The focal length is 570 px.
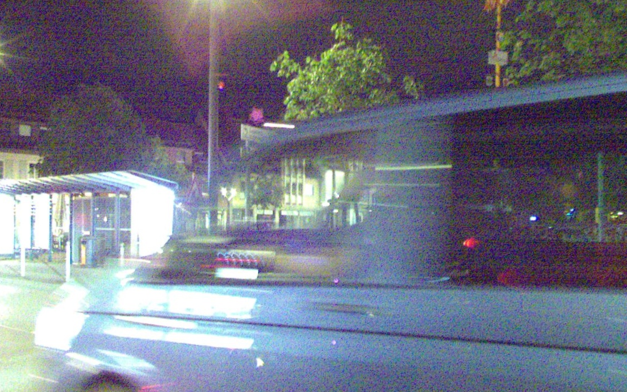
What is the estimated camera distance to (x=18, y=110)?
133ft

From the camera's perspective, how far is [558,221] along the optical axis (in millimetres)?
1853

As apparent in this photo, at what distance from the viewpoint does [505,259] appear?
216cm

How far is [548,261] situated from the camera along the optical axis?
182 cm

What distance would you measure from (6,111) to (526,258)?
44.6m

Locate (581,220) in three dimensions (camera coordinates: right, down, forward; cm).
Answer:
(76, 7, 180)

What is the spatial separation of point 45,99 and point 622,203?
48657mm

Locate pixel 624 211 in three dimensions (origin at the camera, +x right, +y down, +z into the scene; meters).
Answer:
(0.84, 0.04, 1.73)

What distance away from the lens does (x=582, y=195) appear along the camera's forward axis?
1765mm

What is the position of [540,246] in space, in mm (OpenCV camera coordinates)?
(675, 151, 1855)

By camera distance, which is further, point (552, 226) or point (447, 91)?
point (447, 91)

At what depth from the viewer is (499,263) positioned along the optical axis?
2.16m

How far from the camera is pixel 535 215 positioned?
186cm

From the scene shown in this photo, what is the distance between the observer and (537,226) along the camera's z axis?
186 centimetres

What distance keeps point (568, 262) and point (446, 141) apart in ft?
2.32

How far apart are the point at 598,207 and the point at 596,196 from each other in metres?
0.06

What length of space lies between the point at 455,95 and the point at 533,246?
0.56 metres

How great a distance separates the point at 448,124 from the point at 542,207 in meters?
0.47

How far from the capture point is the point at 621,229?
5.60 feet
